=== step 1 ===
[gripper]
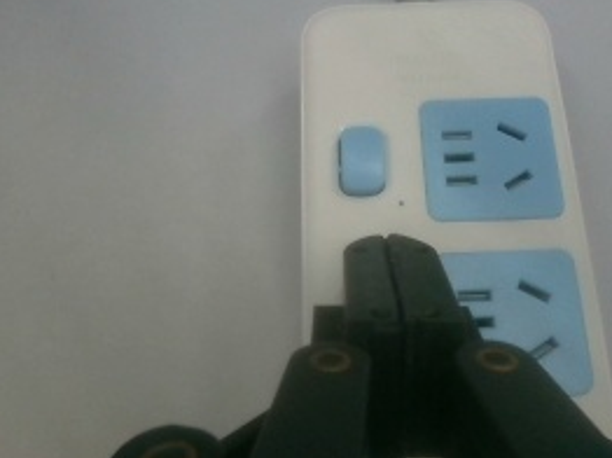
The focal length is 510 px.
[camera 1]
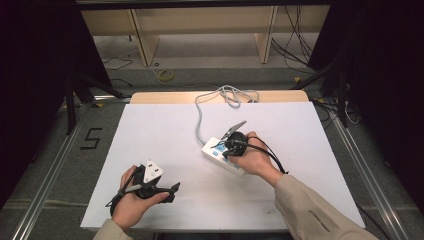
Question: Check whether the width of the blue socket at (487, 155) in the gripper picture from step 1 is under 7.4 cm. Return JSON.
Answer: {"answer": true}

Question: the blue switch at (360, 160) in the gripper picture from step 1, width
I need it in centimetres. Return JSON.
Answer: {"answer_cm": 1.2}

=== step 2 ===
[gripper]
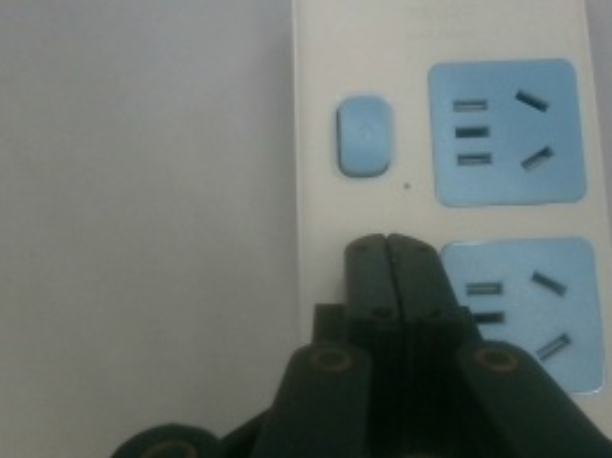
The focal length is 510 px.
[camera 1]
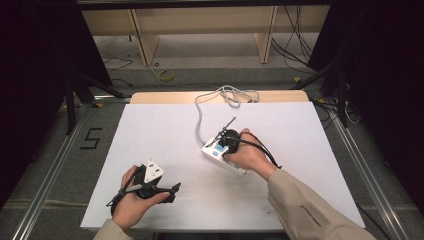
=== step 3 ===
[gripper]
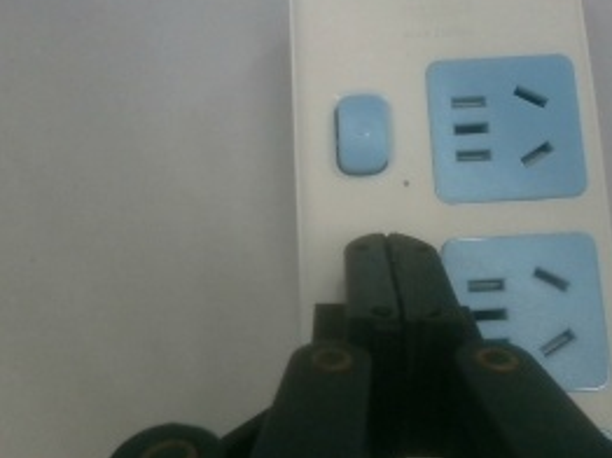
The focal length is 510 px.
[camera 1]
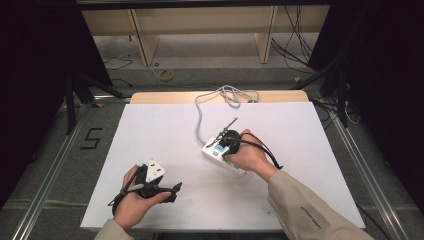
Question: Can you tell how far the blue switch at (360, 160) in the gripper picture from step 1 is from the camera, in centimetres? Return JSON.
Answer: {"answer_cm": 13.0}

